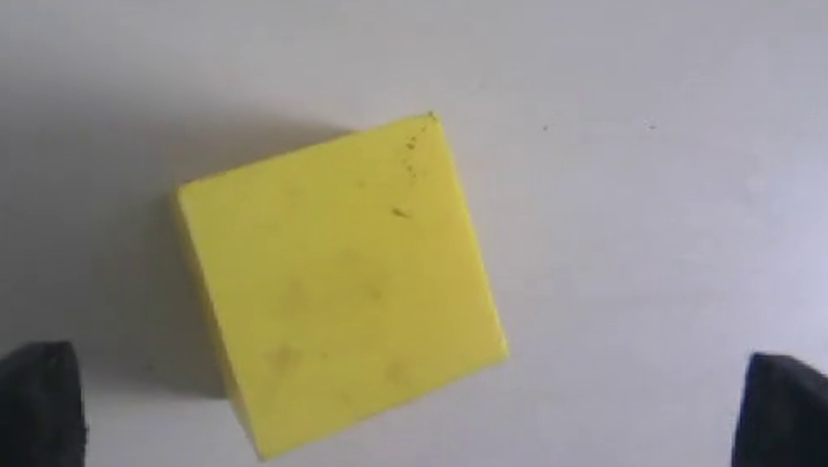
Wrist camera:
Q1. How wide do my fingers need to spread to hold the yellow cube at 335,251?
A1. 5.9 cm

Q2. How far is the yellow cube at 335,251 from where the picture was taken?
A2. 17.5 cm

